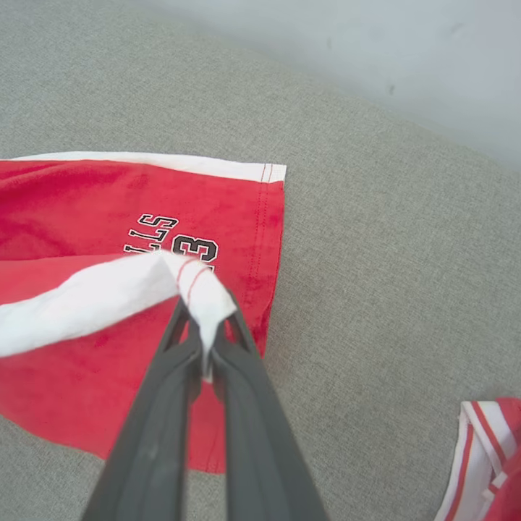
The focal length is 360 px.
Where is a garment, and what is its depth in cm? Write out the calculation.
Pixel: (86, 214)
Edges: (11, 420), (22, 157)
Size in pixels = √((22 − 11)² + (420 − 157)²) = 263 px
True size ≈ 18.0 cm
Distance from the camera = focal length × true size / size in pixels = 360 × 18.0 / 263 = 24.6 cm
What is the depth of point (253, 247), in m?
0.24
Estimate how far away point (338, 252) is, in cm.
24.1
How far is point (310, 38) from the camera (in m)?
0.42
